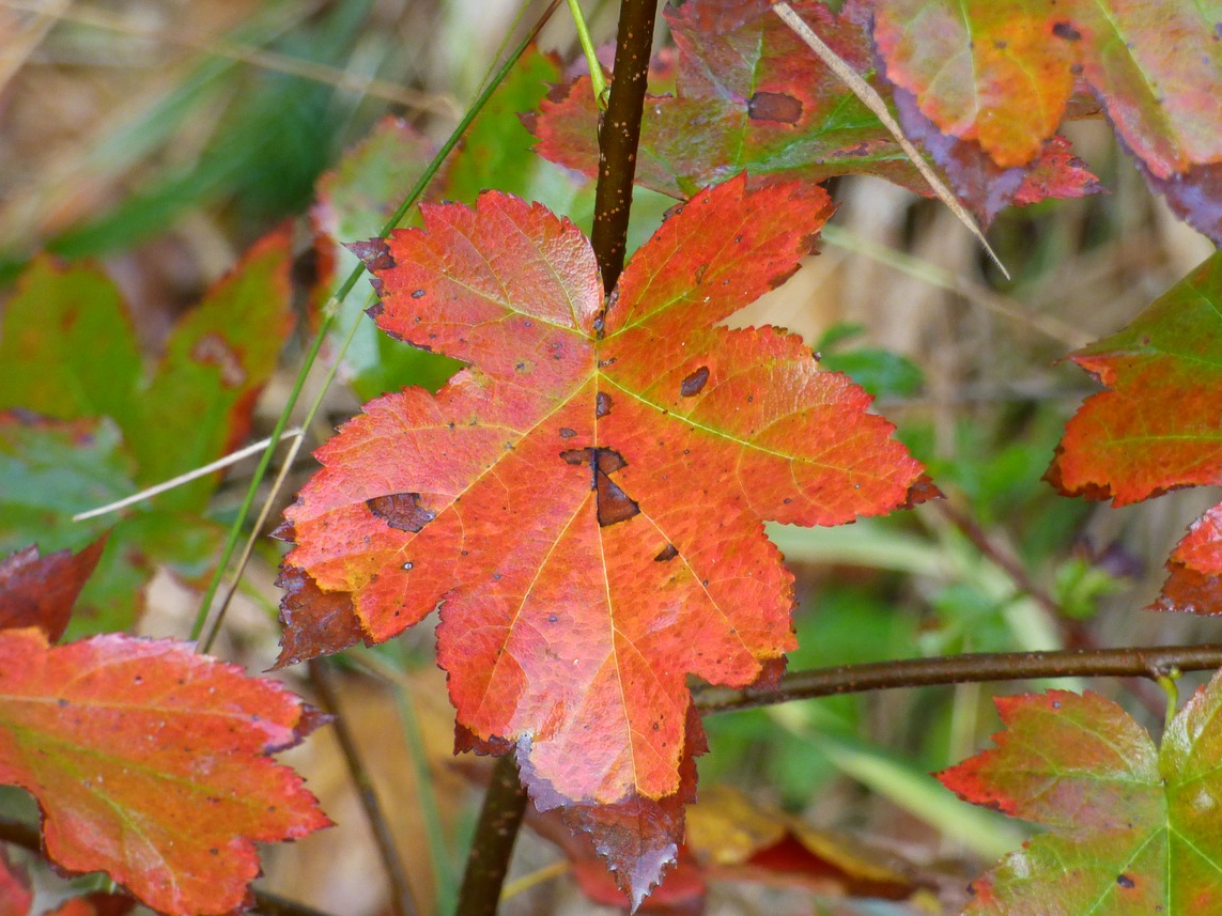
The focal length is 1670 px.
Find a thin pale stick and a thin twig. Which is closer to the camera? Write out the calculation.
Thin pale stick: pixel (184, 478), depth ~ 23.5 cm
Thin twig: pixel (368, 805), depth ~ 27.3 cm
Depths: 23.5 < 27.3
Closer to the camera: thin pale stick
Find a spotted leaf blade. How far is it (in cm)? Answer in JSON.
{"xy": [592, 484], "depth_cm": 19.9}
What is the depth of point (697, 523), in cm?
19.6
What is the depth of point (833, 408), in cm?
19.3
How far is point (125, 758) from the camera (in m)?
0.21
